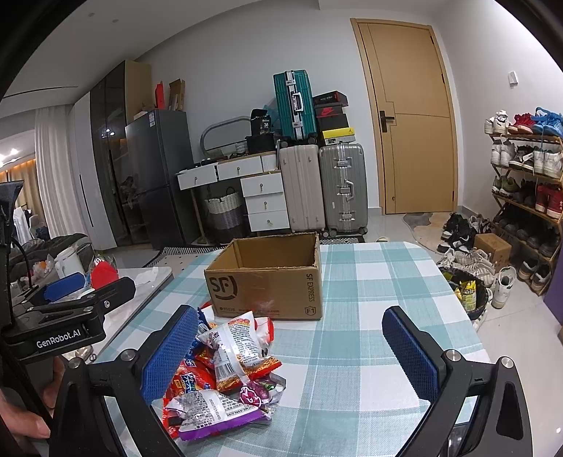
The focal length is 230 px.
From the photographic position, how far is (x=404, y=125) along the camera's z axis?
2315mm

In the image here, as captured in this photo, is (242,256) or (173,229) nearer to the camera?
(242,256)

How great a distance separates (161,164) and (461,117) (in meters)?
3.882

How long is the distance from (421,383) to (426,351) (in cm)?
1.4

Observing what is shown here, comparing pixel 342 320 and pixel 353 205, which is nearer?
pixel 342 320

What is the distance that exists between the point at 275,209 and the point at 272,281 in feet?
6.259

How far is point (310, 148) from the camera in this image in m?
1.996

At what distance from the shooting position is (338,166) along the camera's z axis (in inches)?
78.32

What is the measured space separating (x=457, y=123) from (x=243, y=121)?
111.77 inches

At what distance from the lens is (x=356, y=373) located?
0.969 ft

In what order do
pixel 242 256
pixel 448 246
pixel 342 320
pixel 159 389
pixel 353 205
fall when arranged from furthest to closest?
pixel 353 205, pixel 448 246, pixel 242 256, pixel 342 320, pixel 159 389

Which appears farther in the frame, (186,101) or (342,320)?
(186,101)

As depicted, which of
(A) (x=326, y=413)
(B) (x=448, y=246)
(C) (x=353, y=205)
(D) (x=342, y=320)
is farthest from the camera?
(C) (x=353, y=205)

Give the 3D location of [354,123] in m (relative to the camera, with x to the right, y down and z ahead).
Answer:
(0.861, -1.283, 2.389)

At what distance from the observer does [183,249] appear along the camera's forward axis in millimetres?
2467

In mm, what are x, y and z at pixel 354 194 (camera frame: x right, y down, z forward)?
(696, -334, 2057)

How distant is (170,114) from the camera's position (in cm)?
217.8

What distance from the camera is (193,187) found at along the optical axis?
7.535ft

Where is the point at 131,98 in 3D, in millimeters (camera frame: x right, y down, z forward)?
(-1964, -1741, 2069)

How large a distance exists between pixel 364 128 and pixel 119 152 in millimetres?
3227

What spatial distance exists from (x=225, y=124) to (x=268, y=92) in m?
0.634

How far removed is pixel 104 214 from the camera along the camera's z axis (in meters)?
2.719

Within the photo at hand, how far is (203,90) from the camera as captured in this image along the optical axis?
7.726ft
